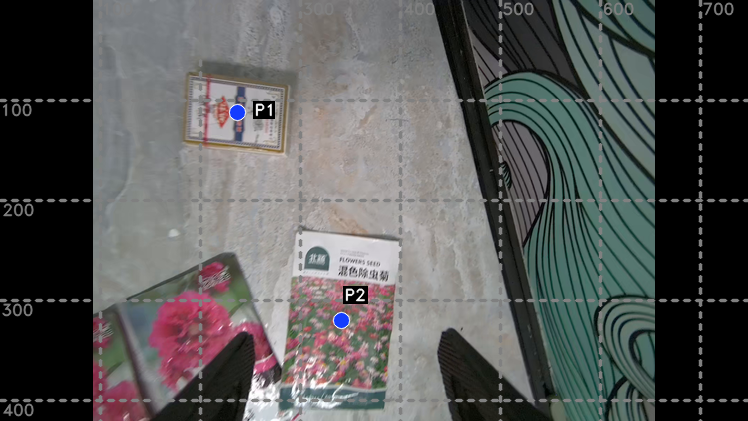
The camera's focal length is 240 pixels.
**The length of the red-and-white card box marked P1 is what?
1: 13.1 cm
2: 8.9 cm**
2: 8.9 cm

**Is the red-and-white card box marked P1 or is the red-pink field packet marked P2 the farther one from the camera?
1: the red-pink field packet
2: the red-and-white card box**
1: the red-pink field packet

